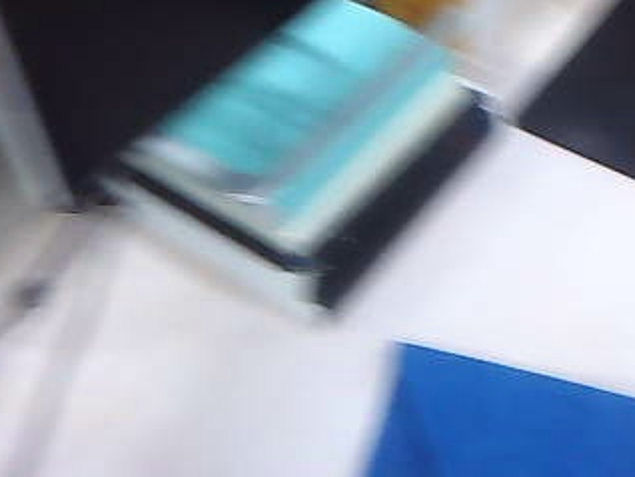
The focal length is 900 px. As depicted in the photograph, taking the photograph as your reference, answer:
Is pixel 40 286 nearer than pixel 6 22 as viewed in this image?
No

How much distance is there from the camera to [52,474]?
685 mm

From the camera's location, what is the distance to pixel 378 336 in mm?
742

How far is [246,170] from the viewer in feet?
2.397

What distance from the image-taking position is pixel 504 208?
2.705 feet

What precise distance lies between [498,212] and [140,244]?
0.319 m

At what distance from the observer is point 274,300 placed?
76.2 centimetres

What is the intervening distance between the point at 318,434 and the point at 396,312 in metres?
0.125

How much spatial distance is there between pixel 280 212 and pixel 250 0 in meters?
0.164

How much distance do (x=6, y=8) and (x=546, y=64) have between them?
2.028ft

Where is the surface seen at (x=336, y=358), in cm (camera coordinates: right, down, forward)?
(1.6, 9.5, 73.1)

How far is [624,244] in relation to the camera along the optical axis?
2.591 feet

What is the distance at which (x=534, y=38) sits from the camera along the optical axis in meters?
0.985

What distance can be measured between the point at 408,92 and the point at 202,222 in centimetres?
21.4

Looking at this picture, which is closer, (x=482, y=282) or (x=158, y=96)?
(x=158, y=96)

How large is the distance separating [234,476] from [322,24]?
414 mm

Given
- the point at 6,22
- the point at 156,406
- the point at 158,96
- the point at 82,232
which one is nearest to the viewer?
the point at 6,22

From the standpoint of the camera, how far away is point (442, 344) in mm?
733

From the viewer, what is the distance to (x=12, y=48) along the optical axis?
0.509 meters

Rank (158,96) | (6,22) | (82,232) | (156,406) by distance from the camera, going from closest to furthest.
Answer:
(6,22) < (158,96) < (156,406) < (82,232)

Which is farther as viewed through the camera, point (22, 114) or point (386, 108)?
point (386, 108)

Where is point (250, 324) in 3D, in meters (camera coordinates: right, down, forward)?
(-0.053, 0.070, 0.758)

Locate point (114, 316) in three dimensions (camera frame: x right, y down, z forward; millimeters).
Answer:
(-162, 62, 771)
